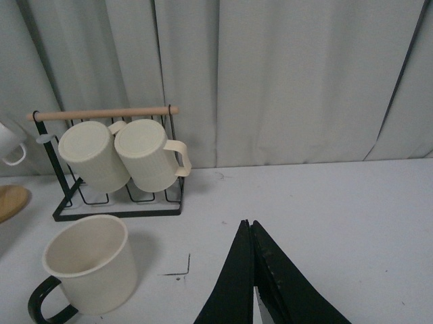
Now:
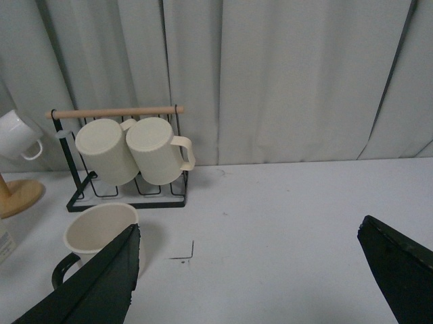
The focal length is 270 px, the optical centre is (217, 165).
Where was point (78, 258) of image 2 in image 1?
[59, 282]
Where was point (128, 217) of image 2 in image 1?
[116, 231]
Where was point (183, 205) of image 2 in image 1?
[179, 213]
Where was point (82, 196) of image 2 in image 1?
[70, 203]
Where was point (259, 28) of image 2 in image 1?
[260, 19]
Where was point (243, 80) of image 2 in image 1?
[243, 77]
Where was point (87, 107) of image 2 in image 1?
[74, 107]
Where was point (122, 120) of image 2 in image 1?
[111, 122]
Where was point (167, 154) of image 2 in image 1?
[160, 160]
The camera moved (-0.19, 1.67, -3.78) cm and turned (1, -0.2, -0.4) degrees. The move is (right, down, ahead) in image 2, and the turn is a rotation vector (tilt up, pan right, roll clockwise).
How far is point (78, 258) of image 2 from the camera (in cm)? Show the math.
Same point in image 1: (59, 282)
Lens distortion: small
Corrected for the turn = (59, 282) rotated by (-1, 0.2, 0.4) degrees = (58, 286)
Disparity in y = 286 - 258 = 28 px
Pixels from centre = 286 - 165 = 121 px
Depth = (focal length × move down - pixels from centre × move ahead) / disparity = (270 × 1.67 - 121 × (-3.78)) / 28 = (450.9 - (-457.38)) / 28 = 908.28 / 28 = 32.4 cm
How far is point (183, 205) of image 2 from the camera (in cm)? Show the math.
Same point in image 1: (179, 213)
Lens distortion: small
Corrected for the turn = (179, 213) rotated by (-1, 0.2, 0.4) degrees = (179, 218)
Disparity in y = 218 - 205 = 13 px
Pixels from centre = 218 - 165 = 53 px
Depth = (focal length × move down - pixels from centre × move ahead) / disparity = (270 × 1.67 - 53 × (-3.78)) / 13 = (450.9 - (-200.34)) / 13 = 651.24 / 13 = 50.1 cm
